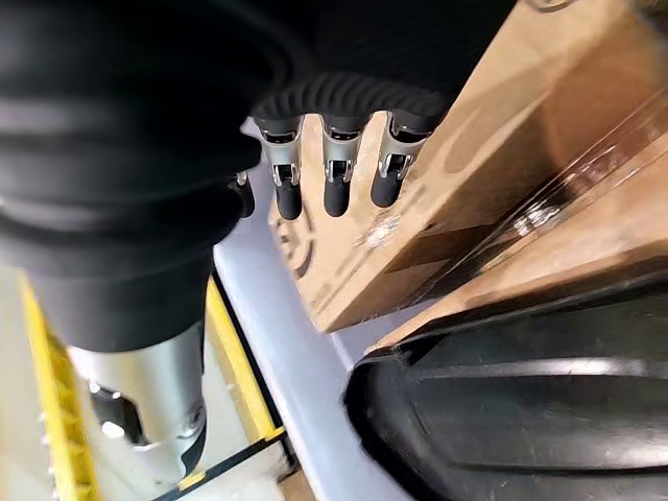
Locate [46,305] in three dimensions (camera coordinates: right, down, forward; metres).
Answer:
(-0.047, 0.007, 0.057)

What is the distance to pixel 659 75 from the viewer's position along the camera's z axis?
0.141 metres

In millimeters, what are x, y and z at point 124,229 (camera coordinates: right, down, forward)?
(-29, -6, 50)

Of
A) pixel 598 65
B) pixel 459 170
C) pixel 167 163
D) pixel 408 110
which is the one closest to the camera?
pixel 167 163

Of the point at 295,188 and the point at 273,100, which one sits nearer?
the point at 273,100

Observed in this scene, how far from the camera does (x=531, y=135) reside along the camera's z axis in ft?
0.495

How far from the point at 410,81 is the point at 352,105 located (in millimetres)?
13

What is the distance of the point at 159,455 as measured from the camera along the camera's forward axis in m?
0.082

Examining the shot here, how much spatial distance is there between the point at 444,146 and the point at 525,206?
0.096 m

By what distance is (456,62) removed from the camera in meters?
0.069

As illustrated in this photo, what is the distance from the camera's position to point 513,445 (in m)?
0.217

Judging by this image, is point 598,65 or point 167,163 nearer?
point 167,163

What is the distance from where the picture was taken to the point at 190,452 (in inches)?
3.46

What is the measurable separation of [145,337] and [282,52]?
0.056 metres

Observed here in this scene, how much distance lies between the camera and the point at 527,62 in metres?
0.127

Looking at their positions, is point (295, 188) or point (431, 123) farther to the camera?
point (295, 188)

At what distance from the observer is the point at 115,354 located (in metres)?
0.063

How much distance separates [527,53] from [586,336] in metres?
0.137

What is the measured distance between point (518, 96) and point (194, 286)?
14.7cm

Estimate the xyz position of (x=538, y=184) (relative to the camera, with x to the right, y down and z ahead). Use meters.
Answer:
(0.137, -0.051, 0.206)

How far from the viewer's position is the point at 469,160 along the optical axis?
0.163 metres

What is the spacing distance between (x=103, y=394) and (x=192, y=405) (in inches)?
0.80

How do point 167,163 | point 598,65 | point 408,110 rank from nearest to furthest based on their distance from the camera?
point 167,163 → point 408,110 → point 598,65
